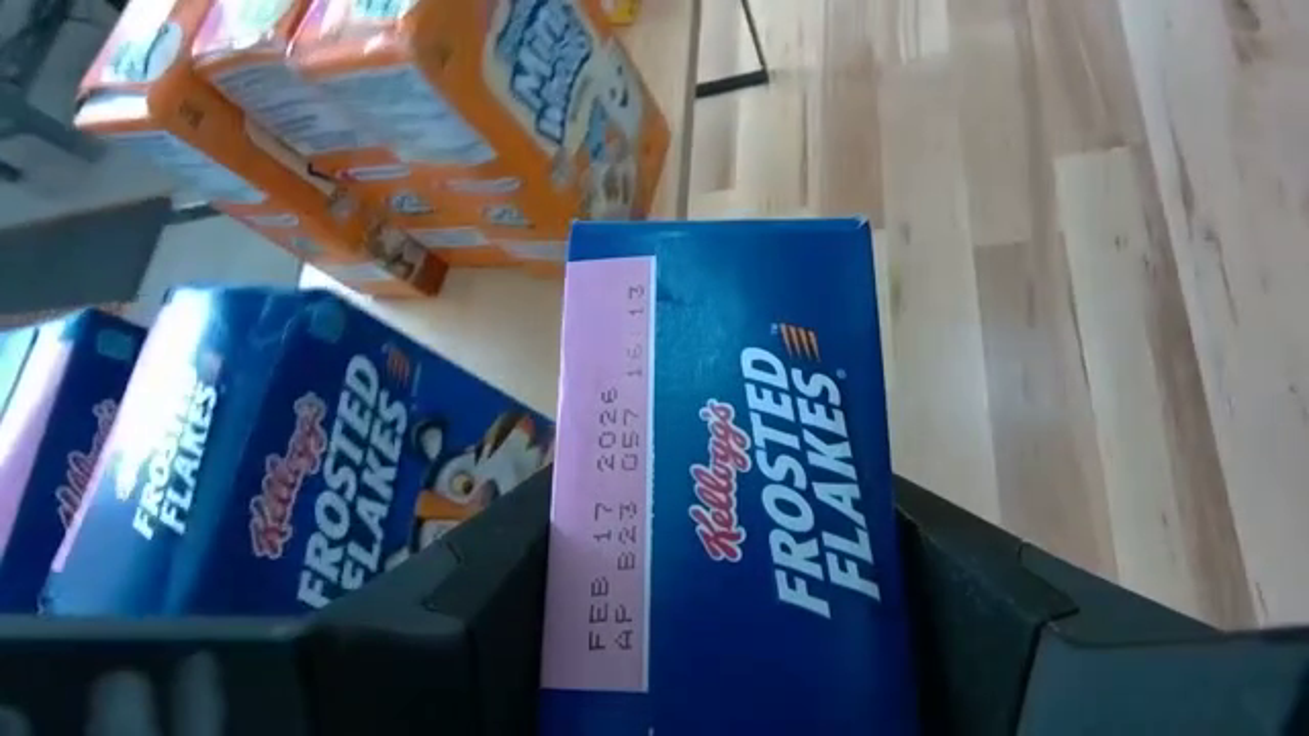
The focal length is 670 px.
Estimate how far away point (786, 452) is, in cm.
8.1
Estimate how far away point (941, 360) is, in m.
0.34
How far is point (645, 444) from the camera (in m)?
0.08
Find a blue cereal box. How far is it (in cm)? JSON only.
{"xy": [729, 626], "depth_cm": 7.5}
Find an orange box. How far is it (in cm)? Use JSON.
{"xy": [152, 109], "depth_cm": 18.1}
